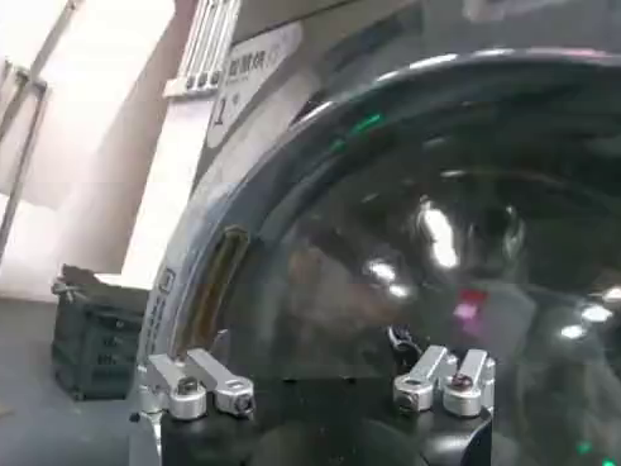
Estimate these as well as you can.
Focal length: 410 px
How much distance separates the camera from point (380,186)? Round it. Roughly 31 centimeters.
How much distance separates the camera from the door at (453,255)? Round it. Roughly 30 centimeters.
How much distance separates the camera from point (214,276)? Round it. Roughly 35 centimeters.
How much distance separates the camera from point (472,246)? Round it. Roughly 29 centimeters.
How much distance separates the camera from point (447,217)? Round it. Roughly 30 centimeters.
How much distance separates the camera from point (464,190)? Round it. Roughly 30 centimeters.
